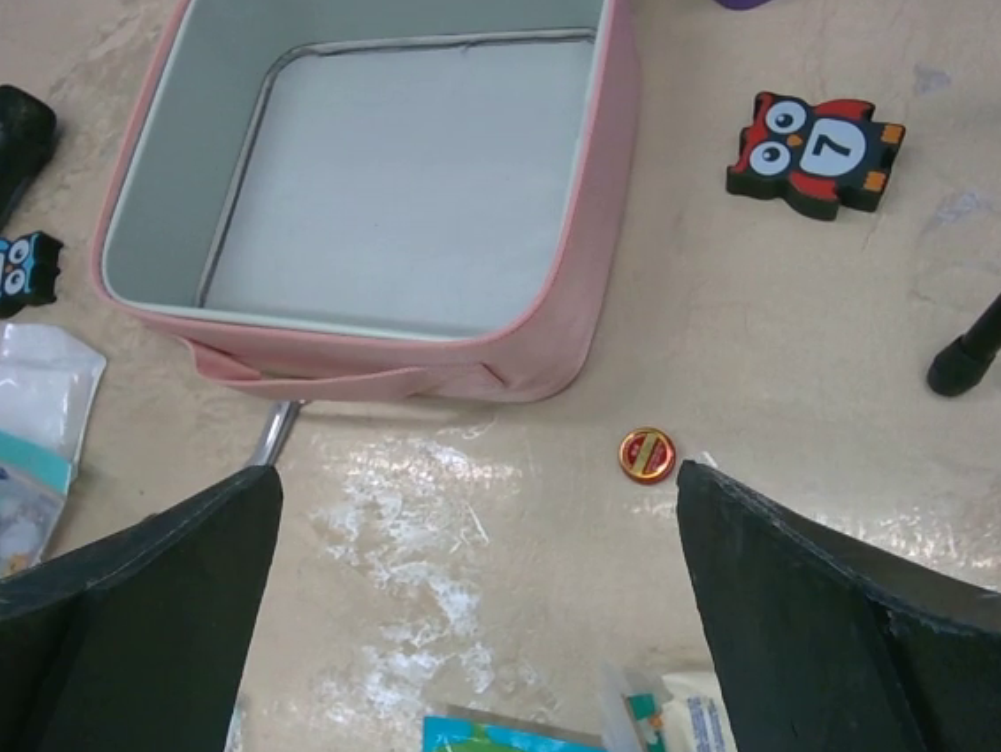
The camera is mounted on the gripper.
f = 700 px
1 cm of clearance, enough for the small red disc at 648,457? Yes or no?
No
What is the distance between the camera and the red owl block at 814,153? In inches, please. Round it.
13 in
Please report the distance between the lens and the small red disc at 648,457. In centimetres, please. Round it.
32 cm
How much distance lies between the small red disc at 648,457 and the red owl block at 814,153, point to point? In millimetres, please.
162 mm
